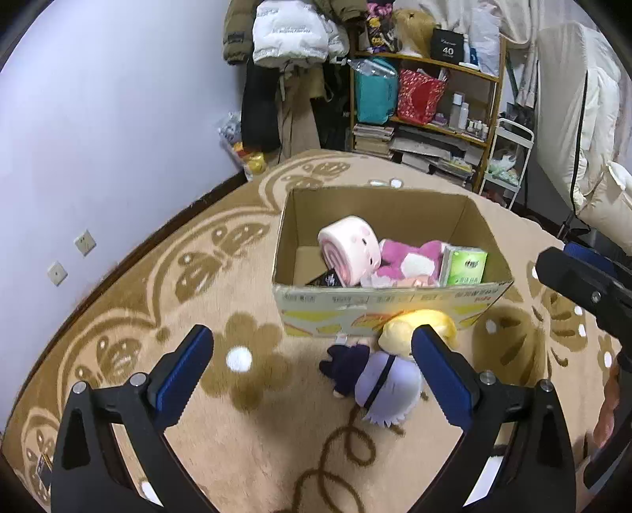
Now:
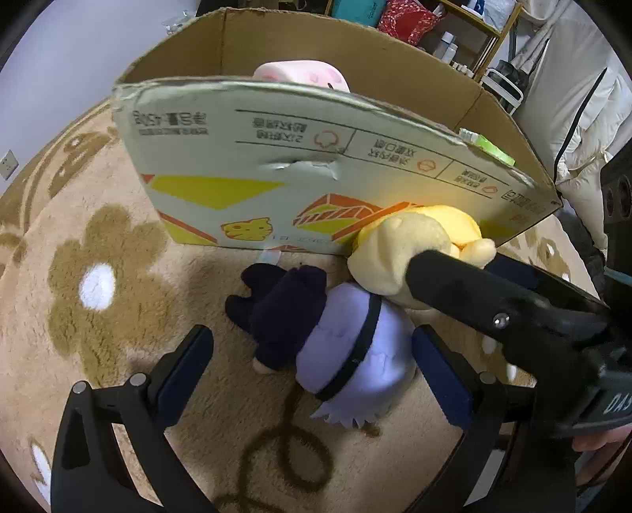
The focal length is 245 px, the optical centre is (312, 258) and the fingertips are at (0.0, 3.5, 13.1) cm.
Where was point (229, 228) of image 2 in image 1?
[319, 329]
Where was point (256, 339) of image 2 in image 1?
[335, 381]
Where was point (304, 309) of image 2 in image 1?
[358, 364]
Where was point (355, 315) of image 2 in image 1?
[380, 365]
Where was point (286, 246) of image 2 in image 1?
[349, 334]
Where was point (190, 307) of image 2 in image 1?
[300, 367]
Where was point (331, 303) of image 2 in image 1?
[370, 361]
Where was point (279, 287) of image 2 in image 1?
[345, 355]
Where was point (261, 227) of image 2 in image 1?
[336, 328]
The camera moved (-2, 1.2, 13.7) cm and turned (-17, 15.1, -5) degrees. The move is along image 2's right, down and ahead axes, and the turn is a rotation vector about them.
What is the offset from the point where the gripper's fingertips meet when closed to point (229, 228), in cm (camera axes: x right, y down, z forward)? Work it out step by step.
In image 1: (319, 329)
Lens distortion: too large to triangulate
Depth ~ 12.3 cm
Right of the camera ~ -4.4 cm
Down from the camera ~ -1.5 cm
From the fingertips = (right, down, depth) - fingertips = (-4.4, -1.5, 12.3) - (0.0, 3.5, 13.1) = (-4.4, -5.0, -0.8) cm
Is that point where the fingertips would close? no
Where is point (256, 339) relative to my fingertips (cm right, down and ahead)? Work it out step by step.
In image 1: (335, 381)
Lens distortion: too large to triangulate
Depth ~ 11.5 cm
Right of the camera ~ -2.8 cm
Down from the camera ~ 4.0 cm
From the fingertips = (right, down, depth) - fingertips = (-2.8, 4.0, 11.5) - (0.0, 3.5, 13.1) = (-2.8, 0.5, -1.6) cm
Is that point where the fingertips would close? maybe
